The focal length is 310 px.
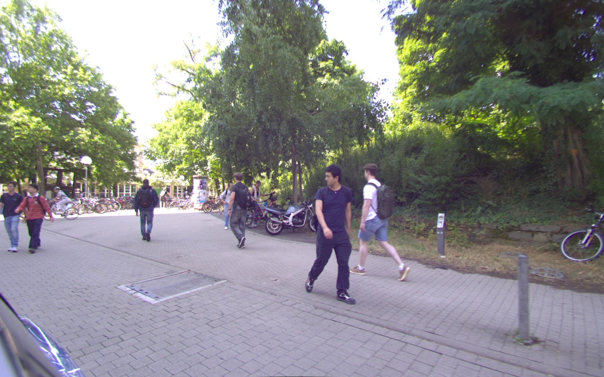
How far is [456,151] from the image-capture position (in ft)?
24.8

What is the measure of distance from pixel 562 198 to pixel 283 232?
6.86m

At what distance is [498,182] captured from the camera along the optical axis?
784 centimetres

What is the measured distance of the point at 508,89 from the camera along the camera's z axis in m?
4.48

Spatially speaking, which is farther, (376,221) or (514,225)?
(514,225)

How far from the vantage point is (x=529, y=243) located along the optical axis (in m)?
6.15

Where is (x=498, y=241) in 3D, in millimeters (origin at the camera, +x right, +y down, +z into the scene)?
(4287, 1124, 6683)

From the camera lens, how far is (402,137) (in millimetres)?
11595

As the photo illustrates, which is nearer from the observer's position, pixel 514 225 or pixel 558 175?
pixel 514 225

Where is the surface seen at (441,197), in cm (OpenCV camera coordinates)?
(362, 24, 787)

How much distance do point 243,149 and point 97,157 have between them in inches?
953

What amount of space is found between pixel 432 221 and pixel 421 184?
0.96m

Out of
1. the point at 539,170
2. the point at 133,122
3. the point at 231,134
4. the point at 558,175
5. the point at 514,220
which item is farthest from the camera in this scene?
the point at 133,122

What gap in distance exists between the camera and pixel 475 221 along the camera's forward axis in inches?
279

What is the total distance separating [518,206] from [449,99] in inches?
121

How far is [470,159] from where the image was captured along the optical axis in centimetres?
840

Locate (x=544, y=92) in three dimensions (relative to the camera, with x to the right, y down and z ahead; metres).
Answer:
(3.92, -1.47, 4.99)

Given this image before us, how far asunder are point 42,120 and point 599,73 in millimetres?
34692

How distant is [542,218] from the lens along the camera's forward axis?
614cm

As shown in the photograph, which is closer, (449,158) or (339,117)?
(449,158)

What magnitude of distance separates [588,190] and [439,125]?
5875 mm

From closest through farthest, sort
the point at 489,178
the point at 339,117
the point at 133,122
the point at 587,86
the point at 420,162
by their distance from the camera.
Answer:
the point at 587,86
the point at 489,178
the point at 420,162
the point at 339,117
the point at 133,122

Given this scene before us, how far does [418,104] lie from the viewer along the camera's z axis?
5.78 metres
